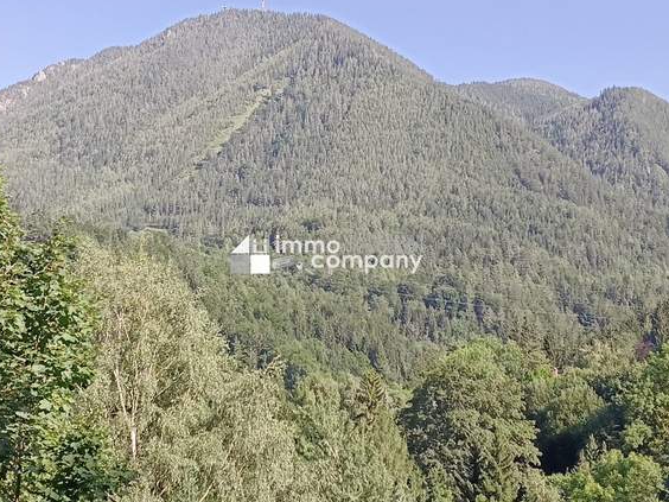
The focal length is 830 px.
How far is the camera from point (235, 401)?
24970 mm

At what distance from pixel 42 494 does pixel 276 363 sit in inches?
786

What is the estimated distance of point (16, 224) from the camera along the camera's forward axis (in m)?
11.1

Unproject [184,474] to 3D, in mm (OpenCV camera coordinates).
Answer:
(-3898, 5782, 21482)

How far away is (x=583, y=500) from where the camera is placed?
152ft

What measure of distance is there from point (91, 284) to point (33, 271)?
12277 millimetres

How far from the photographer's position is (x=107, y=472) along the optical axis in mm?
11742

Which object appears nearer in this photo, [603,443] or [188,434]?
[188,434]

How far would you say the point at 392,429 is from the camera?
2235 inches

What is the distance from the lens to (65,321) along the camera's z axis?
36.5ft

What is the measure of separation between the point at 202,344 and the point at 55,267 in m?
14.3

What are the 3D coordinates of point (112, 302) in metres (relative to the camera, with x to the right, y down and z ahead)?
(-6.32, 1.45, 23.52)

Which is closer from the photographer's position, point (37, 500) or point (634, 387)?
point (37, 500)

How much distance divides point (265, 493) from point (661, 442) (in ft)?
97.5

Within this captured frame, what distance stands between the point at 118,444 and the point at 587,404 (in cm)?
6025

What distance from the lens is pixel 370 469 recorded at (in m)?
37.7

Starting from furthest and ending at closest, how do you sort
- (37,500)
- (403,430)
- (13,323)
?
(403,430), (37,500), (13,323)

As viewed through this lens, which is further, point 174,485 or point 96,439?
point 174,485

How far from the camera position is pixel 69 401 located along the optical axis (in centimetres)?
1164

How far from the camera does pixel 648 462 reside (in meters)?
40.6

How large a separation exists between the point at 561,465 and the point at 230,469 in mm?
59075

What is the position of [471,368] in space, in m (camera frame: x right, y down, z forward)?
(10.32, 8.87, 62.86)

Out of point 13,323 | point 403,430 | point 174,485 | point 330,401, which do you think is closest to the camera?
point 13,323
